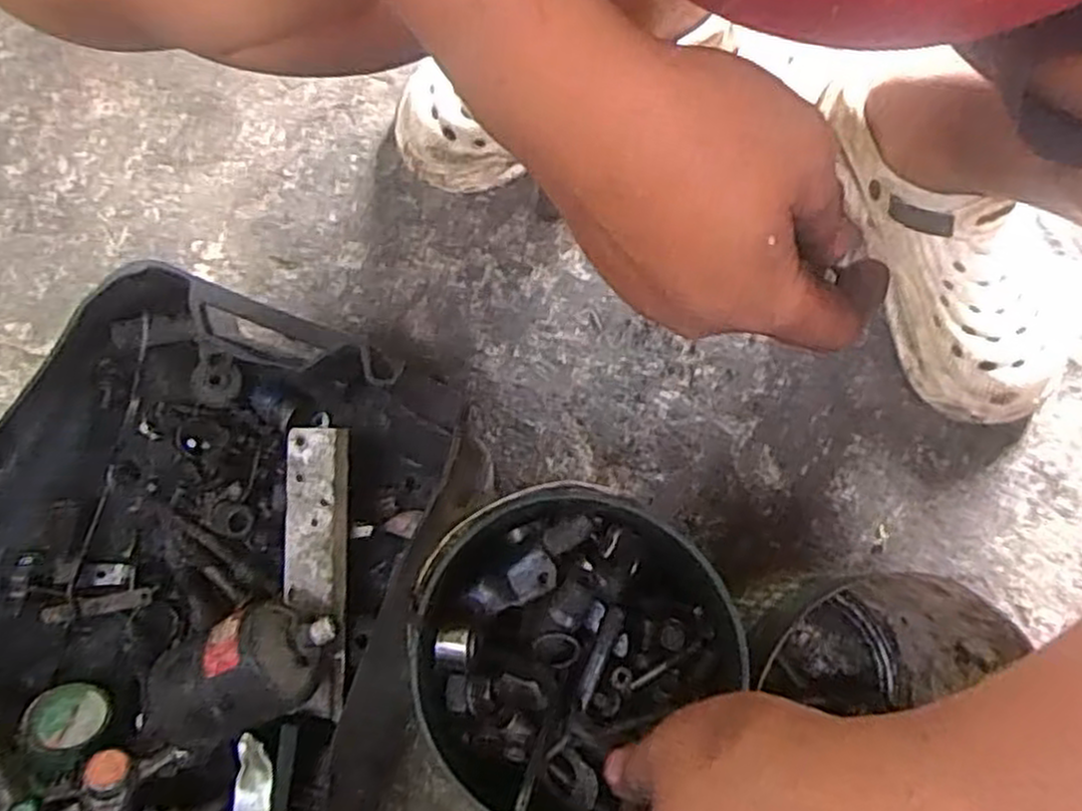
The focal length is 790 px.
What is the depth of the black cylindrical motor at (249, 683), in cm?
52.8
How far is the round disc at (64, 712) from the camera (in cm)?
53.1
